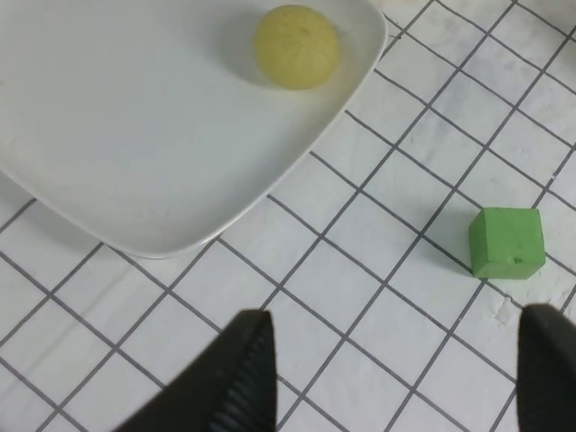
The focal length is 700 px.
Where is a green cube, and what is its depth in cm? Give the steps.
Location: (504, 229)
Opposite edges: (470, 243), (543, 243)
Apparent span = 543 − 470 = 73 px
Real span ≈ 4.3 cm
Depth = focal length × real span ÷ apparent span = 700 × 4.3 ÷ 73 = 41.2 cm
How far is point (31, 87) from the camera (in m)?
0.43
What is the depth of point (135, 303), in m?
0.39
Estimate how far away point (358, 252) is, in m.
0.42
